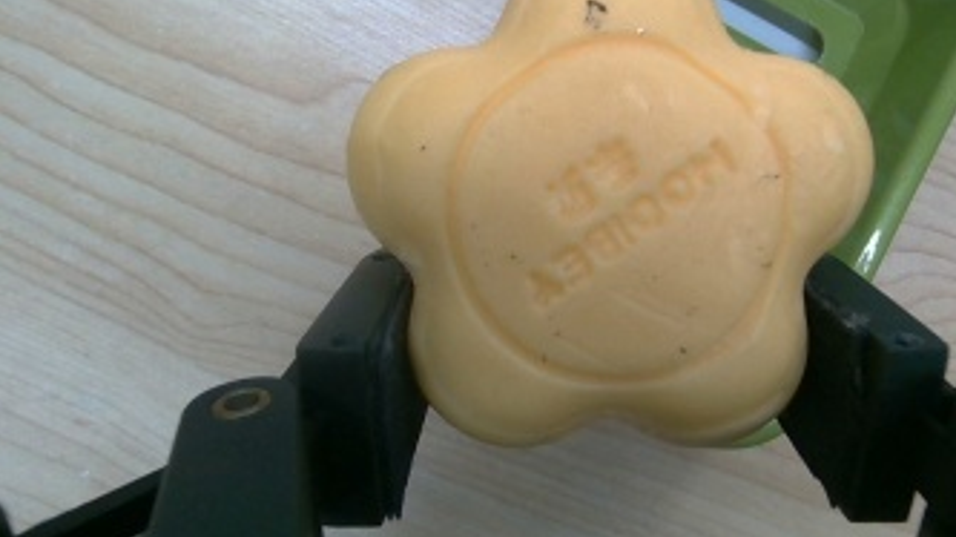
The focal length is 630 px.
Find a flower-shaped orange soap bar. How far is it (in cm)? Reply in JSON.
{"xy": [612, 167], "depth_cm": 6.8}
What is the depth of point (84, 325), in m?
0.16
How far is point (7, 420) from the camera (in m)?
0.16
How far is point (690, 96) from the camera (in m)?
0.07
